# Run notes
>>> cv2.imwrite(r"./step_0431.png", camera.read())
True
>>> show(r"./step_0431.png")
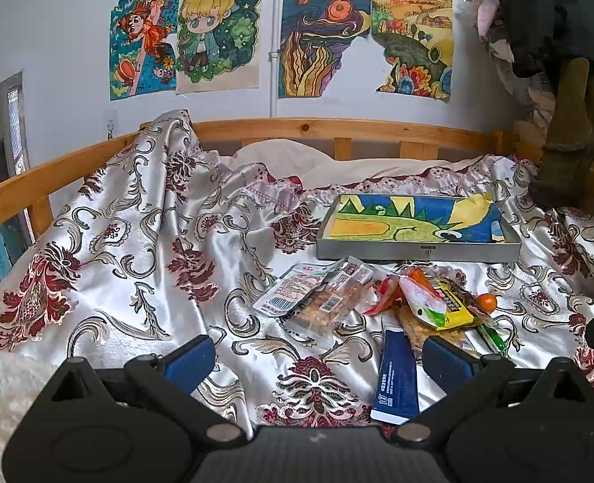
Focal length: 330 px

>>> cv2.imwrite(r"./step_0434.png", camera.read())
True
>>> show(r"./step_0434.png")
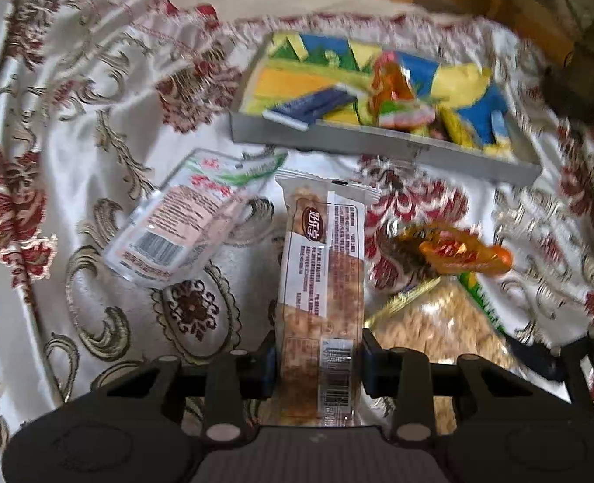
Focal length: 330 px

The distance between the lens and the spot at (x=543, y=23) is 436 millimetres.
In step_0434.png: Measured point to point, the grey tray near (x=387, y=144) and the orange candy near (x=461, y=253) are 126 millimetres apart.
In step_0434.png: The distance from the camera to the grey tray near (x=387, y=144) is 297 millimetres.
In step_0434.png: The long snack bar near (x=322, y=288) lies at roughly 139 millimetres from the camera.
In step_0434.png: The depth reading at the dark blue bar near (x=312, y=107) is 300 millimetres.
